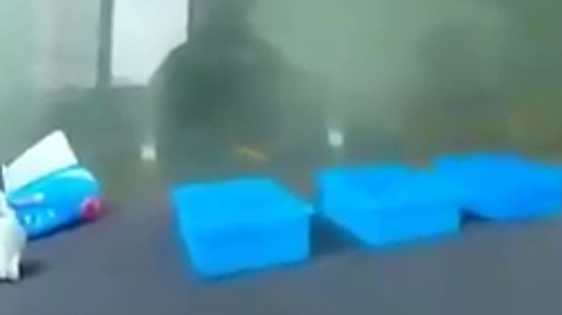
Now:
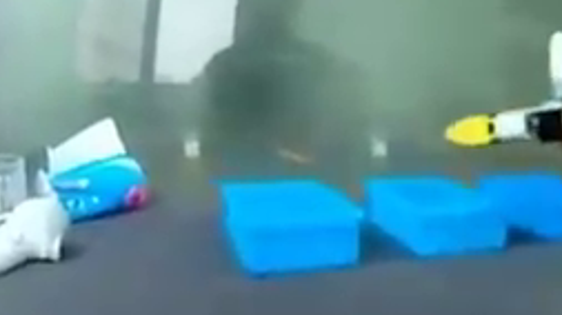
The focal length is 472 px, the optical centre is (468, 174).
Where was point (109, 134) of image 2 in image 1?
[61, 146]
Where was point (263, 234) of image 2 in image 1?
[214, 235]
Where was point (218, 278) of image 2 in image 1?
[178, 283]
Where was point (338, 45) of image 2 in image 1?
[287, 37]
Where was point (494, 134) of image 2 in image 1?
moved
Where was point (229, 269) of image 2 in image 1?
[184, 274]
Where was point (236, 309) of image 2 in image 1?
[197, 314]
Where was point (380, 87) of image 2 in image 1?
[331, 77]
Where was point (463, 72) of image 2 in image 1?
[414, 56]
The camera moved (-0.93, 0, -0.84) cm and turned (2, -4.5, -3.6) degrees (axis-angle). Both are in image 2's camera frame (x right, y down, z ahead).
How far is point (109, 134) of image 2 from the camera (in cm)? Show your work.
In image 1: (61, 146)
Lens distortion: too large to triangulate
Estimated depth ≈ 48.0 cm
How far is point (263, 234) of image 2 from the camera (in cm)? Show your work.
In image 1: (214, 235)
Lens distortion: too large to triangulate
Estimated depth ≈ 38.0 cm
